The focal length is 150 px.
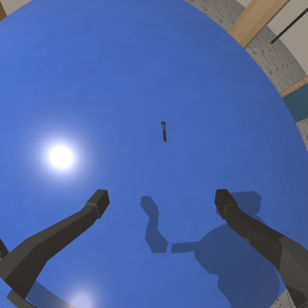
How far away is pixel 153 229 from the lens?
17.1cm

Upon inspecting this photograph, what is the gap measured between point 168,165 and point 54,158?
0.155 metres

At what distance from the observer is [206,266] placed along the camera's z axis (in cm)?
16.8

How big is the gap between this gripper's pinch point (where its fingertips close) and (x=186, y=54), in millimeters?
256

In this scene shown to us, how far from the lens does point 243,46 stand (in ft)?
4.219

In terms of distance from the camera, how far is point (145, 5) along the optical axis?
0.830ft

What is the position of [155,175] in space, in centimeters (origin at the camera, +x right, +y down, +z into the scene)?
(0.1, 2.6, 18.3)

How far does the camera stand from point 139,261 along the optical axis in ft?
0.523

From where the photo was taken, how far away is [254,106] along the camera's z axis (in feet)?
0.760

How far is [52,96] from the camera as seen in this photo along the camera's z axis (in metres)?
0.181

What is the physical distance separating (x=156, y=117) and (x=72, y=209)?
166 millimetres

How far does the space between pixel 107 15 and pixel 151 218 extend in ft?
1.408

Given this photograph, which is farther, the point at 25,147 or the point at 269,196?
the point at 269,196

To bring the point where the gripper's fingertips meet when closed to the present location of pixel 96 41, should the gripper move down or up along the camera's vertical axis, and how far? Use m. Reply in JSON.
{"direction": "up", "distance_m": 0.246}

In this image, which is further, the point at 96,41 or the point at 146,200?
the point at 96,41

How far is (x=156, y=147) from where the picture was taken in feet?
0.623

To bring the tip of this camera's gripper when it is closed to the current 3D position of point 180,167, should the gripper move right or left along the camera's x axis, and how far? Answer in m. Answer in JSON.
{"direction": "right", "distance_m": 0.029}

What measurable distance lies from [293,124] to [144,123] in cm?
37.4

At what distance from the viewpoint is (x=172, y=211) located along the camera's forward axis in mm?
178

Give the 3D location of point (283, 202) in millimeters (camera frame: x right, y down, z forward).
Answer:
(264, 102, 207)

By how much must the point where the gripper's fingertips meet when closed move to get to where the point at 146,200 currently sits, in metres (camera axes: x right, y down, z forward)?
(-0.015, 0.023, 0.066)

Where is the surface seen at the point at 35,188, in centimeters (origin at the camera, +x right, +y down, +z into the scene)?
(-16.8, 4.7, 15.6)

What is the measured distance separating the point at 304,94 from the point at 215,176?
1.890 meters

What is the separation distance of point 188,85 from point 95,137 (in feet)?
0.531

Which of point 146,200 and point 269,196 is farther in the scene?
point 269,196
